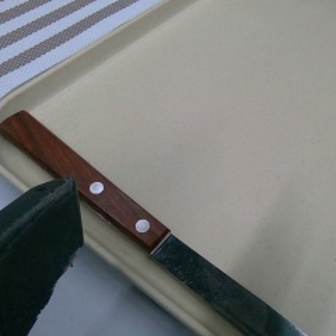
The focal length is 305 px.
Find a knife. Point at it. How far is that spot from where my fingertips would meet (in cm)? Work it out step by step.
Where the fingertips would meet: pixel (227, 188), depth ≈ 11.4 cm
Knife: pixel (115, 203), depth ≈ 13.2 cm
Ahead = object depth − fingertip depth = 13.2 − 11.4 = 1.8 cm
Right of the fingertips ≈ -4.7 cm
Down from the fingertips ≈ 0.8 cm
Straight-line distance = √(ahead² + right² + down²) = √(1.8² + (-4.7)² + 0.8²) = 5.1 cm
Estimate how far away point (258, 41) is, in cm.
22.5
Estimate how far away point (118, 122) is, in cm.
16.9
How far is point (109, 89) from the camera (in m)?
0.182
